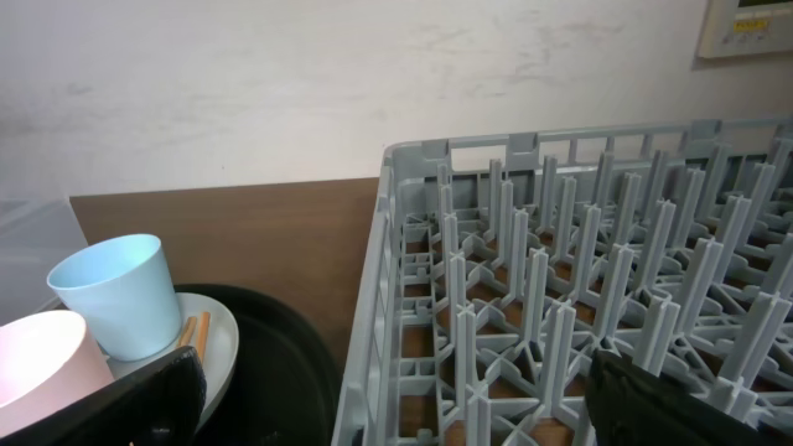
Query: do i go right to grab the light-blue cup? Return JSON.
Result: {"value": false}
Query: do i go right to grab the large grey plastic dishwasher rack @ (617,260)? Return JSON.
Result: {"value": true}
Query: do i go right to grab the round black tray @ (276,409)? Return JSON.
Result: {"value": false}
Query: do i go right to grab the pale plate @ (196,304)? Return JSON.
Result: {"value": false}
Query: Ignoring left-right and up-down, how far ahead of the fingers along the gripper's pointing direction is the light-blue cup, in centimetres? Return JSON.
Result: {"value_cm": 16.3}
Query: Is the pale plate still farther away than 15cm along the line the tool tip is pointing? Return JSON.
Result: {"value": true}
